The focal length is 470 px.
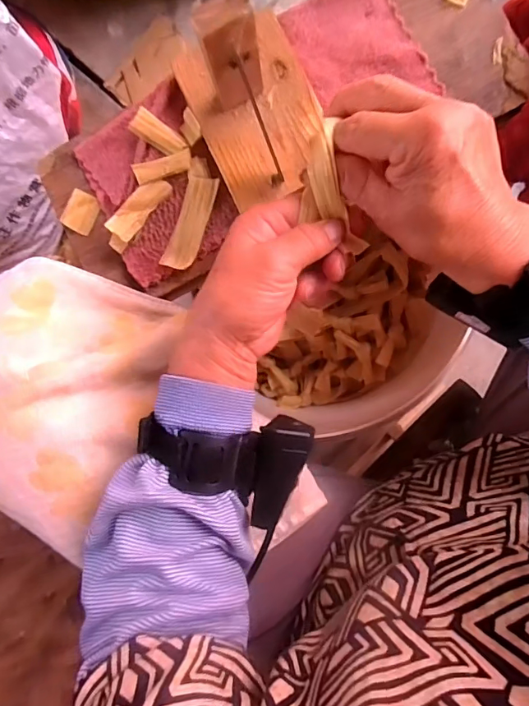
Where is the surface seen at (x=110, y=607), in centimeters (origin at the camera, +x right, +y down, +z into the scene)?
(-9.1, 15.1, 28.1)

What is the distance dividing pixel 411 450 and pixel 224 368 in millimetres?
281

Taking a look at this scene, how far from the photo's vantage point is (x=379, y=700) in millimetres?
211

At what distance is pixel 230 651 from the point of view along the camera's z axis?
0.894 feet

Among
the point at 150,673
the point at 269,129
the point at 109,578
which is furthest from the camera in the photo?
the point at 269,129

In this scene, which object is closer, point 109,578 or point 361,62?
point 109,578

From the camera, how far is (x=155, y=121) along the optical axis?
37.9cm

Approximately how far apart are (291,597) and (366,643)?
0.501 ft

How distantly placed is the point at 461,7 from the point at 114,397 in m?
0.391

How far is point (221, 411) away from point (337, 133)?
0.175 m

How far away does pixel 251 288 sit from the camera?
0.873ft

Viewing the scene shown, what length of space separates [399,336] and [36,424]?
35.7 centimetres

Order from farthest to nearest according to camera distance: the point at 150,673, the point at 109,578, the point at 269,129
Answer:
the point at 269,129 > the point at 109,578 > the point at 150,673

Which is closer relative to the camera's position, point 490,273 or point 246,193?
point 490,273

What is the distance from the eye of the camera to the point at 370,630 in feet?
0.811

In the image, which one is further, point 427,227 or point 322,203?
point 322,203

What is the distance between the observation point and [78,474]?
30.9 centimetres

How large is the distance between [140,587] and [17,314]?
19.8 centimetres

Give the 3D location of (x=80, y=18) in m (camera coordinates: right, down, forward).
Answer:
(-0.286, -0.519, 0.734)

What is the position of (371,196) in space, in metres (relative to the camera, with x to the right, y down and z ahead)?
(0.061, -0.089, 0.269)

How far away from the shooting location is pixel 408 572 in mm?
277

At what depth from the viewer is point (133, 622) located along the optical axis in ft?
0.881

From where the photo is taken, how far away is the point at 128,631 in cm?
26.6
